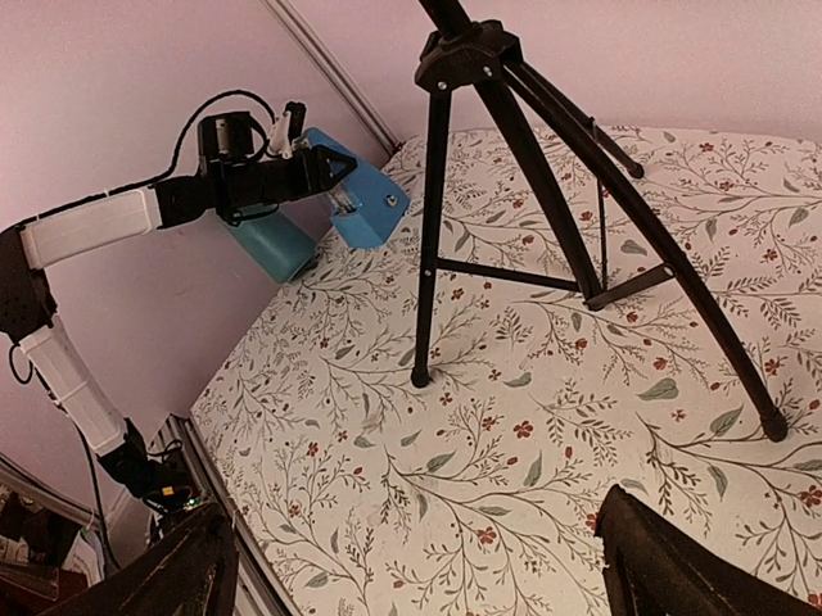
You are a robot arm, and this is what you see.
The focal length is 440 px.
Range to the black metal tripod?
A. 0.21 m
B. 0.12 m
A
